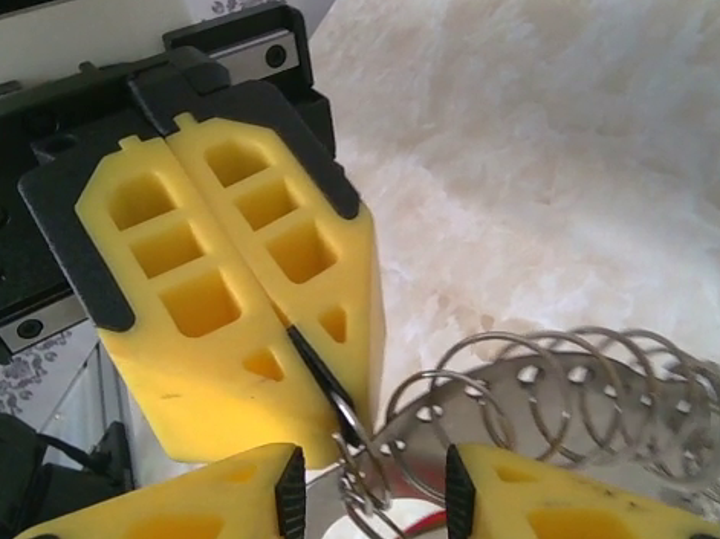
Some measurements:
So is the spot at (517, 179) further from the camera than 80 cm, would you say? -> no
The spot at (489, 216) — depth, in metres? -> About 0.333 m from the camera.
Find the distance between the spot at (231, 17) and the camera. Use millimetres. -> Looks like 148 mm.
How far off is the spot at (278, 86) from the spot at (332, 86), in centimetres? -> Roughly 44.8 cm in a straight line.
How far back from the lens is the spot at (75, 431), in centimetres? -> It's about 67.9 cm away.
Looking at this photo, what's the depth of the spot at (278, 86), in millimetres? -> That's 158 mm.
